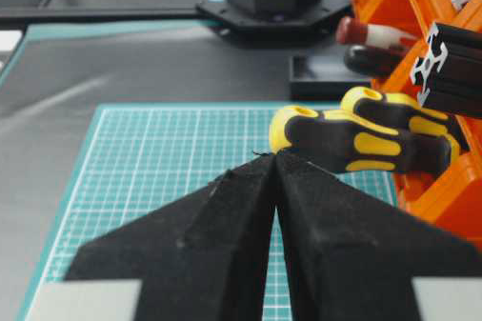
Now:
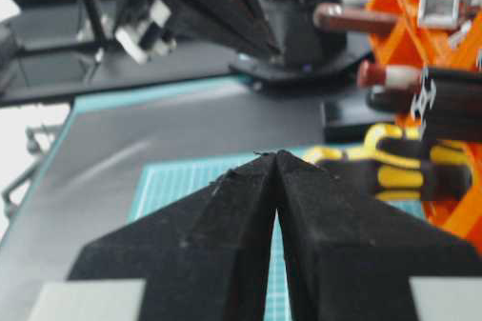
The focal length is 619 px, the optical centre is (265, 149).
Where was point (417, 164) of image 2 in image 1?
[395, 132]
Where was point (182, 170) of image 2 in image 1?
[138, 114]
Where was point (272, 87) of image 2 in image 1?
[240, 34]
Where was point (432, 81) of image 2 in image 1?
[443, 42]
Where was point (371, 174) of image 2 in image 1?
[347, 140]
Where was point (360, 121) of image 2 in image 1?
[331, 79]
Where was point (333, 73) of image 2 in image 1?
[305, 26]
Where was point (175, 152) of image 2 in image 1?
[132, 94]
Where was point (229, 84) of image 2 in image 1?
[195, 26]
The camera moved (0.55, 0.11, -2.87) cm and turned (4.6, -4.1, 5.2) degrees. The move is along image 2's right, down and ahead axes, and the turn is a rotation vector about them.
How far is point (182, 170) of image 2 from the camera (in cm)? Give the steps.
In image 1: (138, 114)
Lens distortion: small
With the camera's turn undone = (138, 114) rotated by (-4.6, 4.1, -5.2) degrees = (183, 173)
Disparity in y = 173 - 170 = 3 px, too small to triangulate
Estimated depth ~ 64.8 cm
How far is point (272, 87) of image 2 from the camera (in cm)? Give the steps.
In image 1: (240, 34)
Lens distortion: small
With the camera's turn undone = (240, 34) rotated by (-4.6, 4.1, -5.2) degrees = (276, 85)
Disparity in x = 276 - 272 = 4 px, too small to triangulate
Estimated depth ~ 75.7 cm
